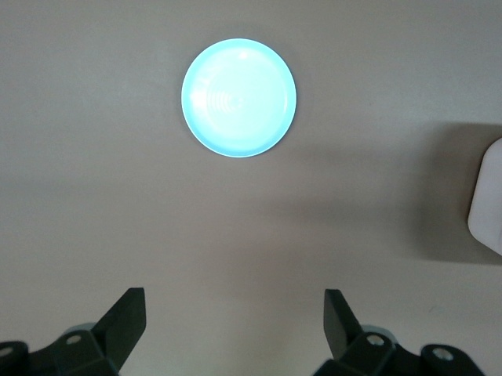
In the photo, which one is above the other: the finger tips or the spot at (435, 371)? The finger tips.
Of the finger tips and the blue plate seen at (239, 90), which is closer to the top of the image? The blue plate seen at (239, 90).
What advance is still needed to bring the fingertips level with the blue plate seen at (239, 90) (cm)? 35.1 centimeters.
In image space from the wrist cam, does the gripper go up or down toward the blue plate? Up.
